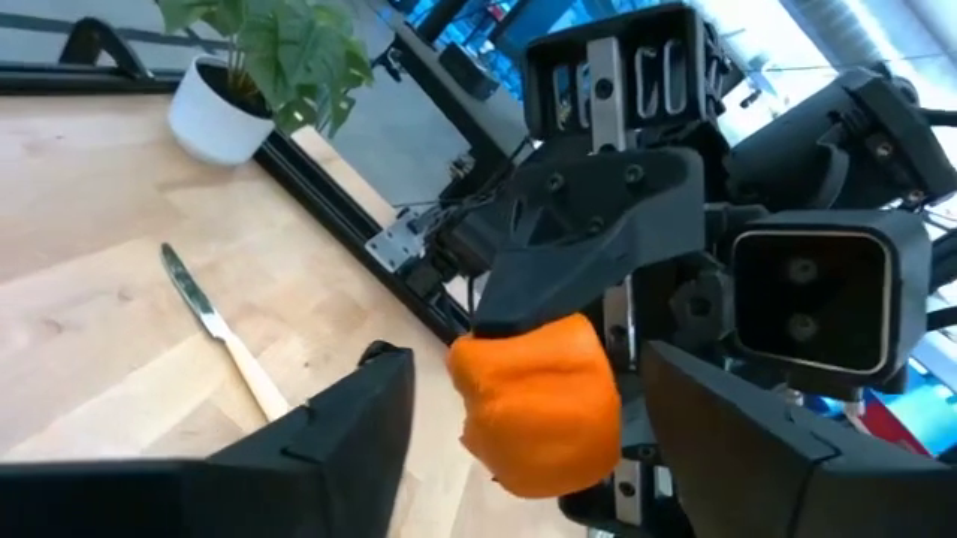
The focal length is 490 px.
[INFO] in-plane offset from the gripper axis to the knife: left 18.8 centimeters and down 16.6 centimeters
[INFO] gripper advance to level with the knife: 23.8 centimeters
